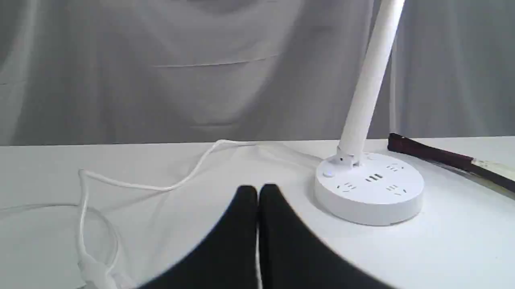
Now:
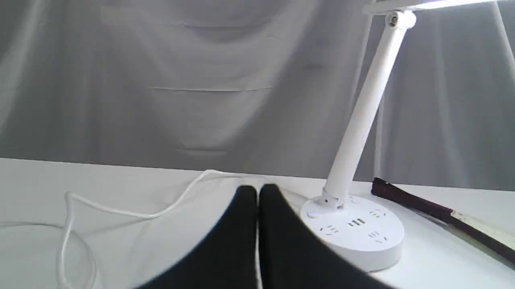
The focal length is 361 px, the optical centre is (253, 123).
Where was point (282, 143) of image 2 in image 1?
[294, 110]
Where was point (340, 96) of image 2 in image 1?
[349, 56]
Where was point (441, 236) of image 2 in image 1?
[463, 184]
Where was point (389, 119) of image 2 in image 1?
[402, 75]
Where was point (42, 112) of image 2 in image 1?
[54, 101]
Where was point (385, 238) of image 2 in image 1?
[404, 191]
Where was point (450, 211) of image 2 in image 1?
[471, 159]
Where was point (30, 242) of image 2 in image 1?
[52, 223]
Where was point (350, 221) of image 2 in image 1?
[367, 177]
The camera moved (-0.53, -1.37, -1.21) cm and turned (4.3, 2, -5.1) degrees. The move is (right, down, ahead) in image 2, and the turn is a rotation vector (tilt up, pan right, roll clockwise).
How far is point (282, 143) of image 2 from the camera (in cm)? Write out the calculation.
Same point in image 1: (294, 110)
Lens distortion: small
With the camera's turn undone = (294, 110) rotated by (-4.3, -2, 5.1) degrees = (281, 140)
Disparity in y = 140 − 143 = -3 px, too small to triangulate
Estimated depth ≈ 157.0 cm
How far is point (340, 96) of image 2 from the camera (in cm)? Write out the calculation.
Same point in image 1: (349, 56)
Lens distortion: small
With the camera's turn undone = (349, 56) rotated by (-4.3, -2, 5.1) degrees = (339, 92)
Disparity in y = 92 − 96 = -4 px, too small to triangulate
Estimated depth ≈ 149.4 cm
